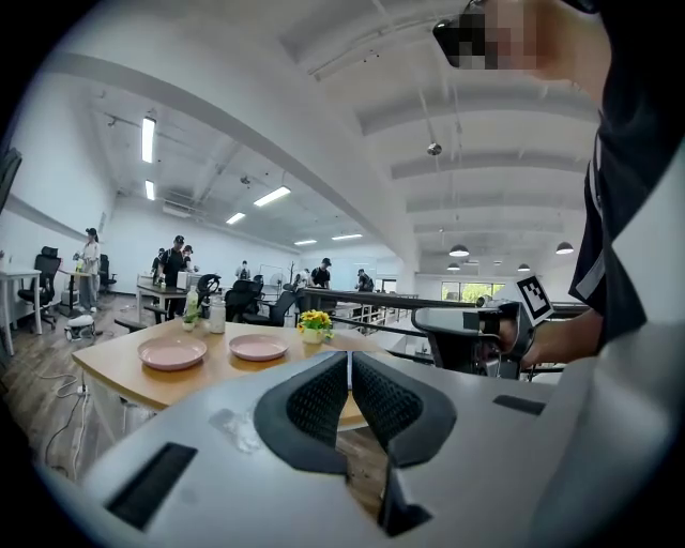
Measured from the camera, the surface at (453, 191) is 3.533m away.
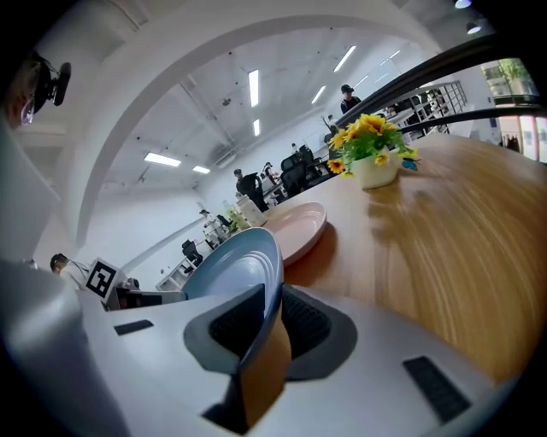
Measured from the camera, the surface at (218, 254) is 0.231m away.
